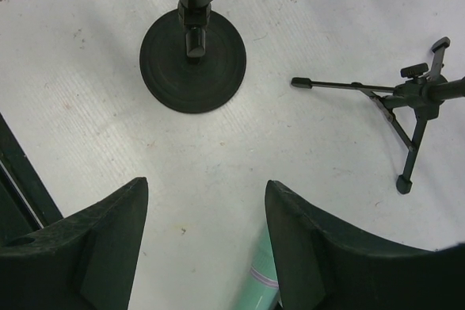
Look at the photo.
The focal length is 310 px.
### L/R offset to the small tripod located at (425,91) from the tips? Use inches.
Right by 7.4 inches

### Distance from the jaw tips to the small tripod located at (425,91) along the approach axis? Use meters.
0.127 meters

